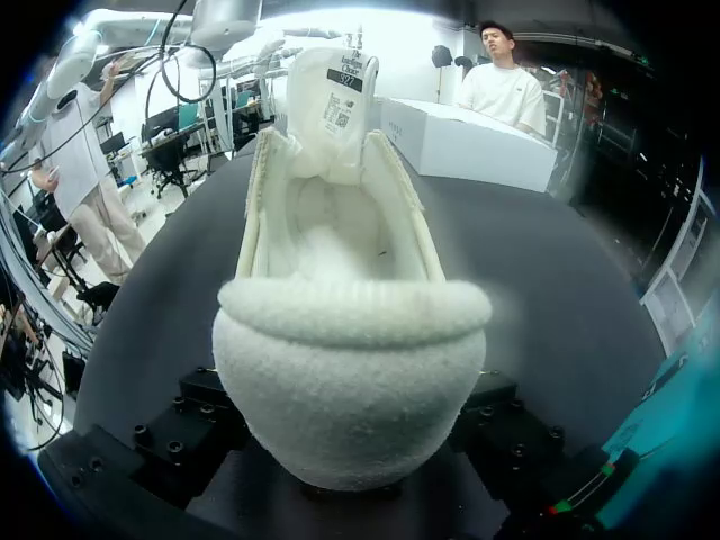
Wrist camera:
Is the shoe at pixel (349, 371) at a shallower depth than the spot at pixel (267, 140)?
Yes.
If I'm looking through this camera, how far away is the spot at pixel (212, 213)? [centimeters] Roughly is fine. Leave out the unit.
28
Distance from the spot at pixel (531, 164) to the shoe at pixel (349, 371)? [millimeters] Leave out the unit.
474
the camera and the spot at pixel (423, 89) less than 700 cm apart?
Yes.
